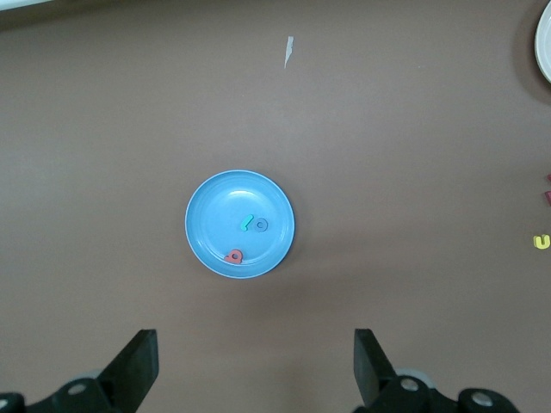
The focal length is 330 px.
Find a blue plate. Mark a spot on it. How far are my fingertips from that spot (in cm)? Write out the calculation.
Where the fingertips would meet: at (257, 336), depth ≈ 16.4 cm
Blue plate: at (239, 218), depth ≈ 61.4 cm
Ahead = object depth - fingertip depth = 61.4 - 16.4 = 45.0 cm
Right of the fingertips ≈ -6.0 cm
Down from the fingertips ≈ -4.6 cm
Straight-line distance = sqrt(ahead^2 + right^2 + down^2) = sqrt(45.0^2 + (-6.0)^2 + (-4.6)^2) = 45.6 cm
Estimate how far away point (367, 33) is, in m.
0.57
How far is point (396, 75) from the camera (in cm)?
57.4
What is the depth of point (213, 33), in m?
0.58
